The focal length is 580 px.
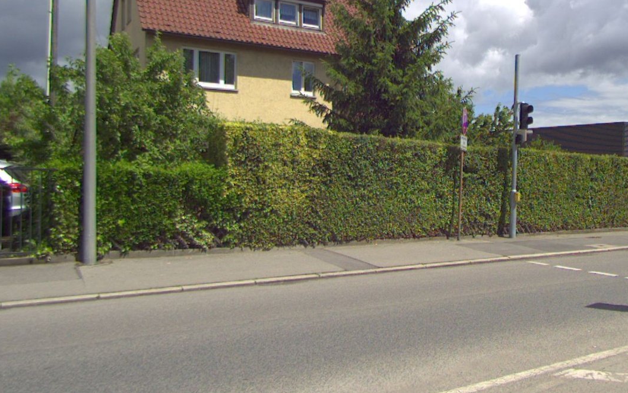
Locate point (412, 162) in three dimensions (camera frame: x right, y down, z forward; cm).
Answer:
(213, -70, 1237)

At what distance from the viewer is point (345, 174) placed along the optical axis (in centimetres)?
1166

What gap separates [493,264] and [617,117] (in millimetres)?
23490

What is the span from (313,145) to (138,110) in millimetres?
3114

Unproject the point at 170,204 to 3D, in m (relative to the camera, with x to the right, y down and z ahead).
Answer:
(-2.35, 0.12, 10.16)

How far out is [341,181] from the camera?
11537mm

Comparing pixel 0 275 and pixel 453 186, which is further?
pixel 453 186

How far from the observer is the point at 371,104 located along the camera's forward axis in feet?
52.9

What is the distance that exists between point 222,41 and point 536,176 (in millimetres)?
14248

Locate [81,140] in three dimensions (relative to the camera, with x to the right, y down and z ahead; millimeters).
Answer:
(-3464, -812, 9334)

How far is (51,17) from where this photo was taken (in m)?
10.6

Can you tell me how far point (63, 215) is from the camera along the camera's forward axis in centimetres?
947

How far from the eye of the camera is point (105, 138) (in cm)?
1111

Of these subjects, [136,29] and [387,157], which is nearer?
[387,157]

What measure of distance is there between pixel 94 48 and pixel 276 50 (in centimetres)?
1482

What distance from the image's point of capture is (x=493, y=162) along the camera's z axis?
44.4 feet

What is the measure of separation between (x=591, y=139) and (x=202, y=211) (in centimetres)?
2621

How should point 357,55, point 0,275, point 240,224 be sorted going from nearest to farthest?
point 0,275 < point 240,224 < point 357,55

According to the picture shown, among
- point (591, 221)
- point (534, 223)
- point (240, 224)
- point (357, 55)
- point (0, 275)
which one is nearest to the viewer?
point (0, 275)

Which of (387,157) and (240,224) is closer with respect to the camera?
(240,224)

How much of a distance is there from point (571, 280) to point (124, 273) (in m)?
6.35

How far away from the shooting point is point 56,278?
27.1 ft

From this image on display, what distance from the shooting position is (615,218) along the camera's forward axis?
15.9 m
